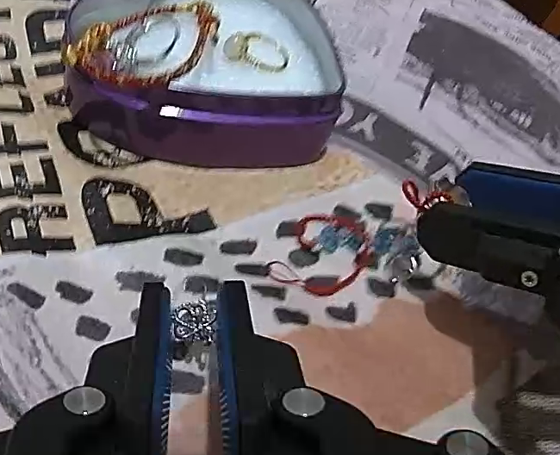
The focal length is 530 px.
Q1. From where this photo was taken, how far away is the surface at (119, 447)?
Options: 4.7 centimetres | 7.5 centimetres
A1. 7.5 centimetres

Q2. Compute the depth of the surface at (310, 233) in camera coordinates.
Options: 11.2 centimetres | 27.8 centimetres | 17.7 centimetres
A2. 17.7 centimetres

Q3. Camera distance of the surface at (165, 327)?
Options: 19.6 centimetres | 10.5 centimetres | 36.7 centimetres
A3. 10.5 centimetres

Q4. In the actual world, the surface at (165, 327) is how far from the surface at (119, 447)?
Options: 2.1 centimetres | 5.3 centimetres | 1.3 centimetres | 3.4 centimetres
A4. 3.4 centimetres

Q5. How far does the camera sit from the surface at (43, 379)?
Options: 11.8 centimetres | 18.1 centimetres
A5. 11.8 centimetres

